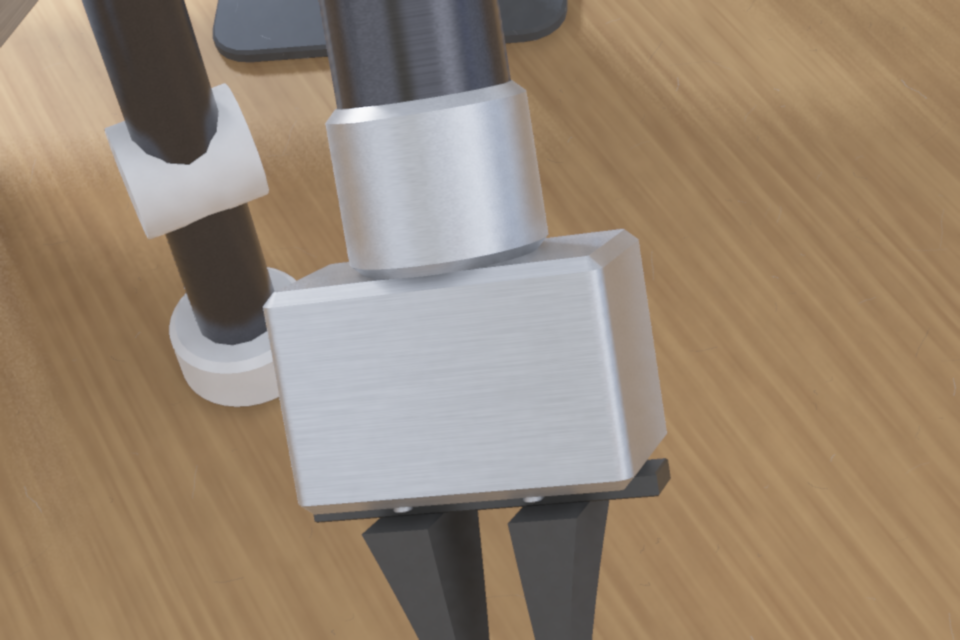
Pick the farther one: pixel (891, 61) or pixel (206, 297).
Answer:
Pixel (891, 61) is farther.
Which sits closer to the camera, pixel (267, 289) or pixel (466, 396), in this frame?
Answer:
Pixel (466, 396).
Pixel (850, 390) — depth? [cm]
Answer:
Roughly 98.7 centimetres from the viewpoint.
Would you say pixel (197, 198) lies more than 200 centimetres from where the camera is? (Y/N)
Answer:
N
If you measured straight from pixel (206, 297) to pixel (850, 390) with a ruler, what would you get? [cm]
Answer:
My estimate is 32.5 centimetres.
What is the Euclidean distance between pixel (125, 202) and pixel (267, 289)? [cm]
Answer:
Estimated: 17.7 centimetres.
